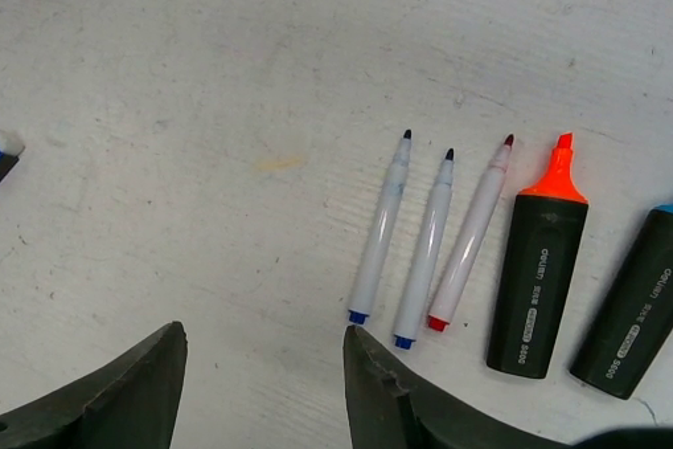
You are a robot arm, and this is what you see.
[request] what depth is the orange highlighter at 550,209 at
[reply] About 0.203 m
